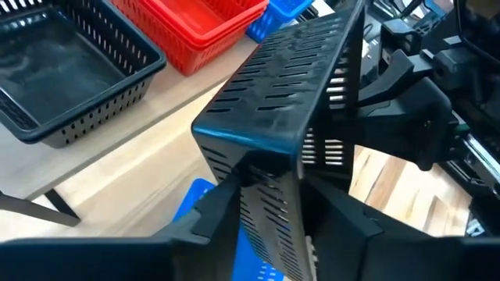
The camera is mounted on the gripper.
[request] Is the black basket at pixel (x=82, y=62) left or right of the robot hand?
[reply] Left
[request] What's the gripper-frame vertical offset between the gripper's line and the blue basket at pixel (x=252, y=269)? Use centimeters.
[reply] 24.0 cm down
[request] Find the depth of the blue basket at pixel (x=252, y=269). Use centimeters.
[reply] 36.3 cm
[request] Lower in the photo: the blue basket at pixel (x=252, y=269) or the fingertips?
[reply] The blue basket at pixel (x=252, y=269)
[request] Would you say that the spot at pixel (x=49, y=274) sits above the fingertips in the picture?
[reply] No
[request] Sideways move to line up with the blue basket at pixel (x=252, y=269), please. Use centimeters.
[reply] 1.0 cm to the left
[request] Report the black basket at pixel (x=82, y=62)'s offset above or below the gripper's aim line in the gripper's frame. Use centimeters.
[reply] 4.6 cm up
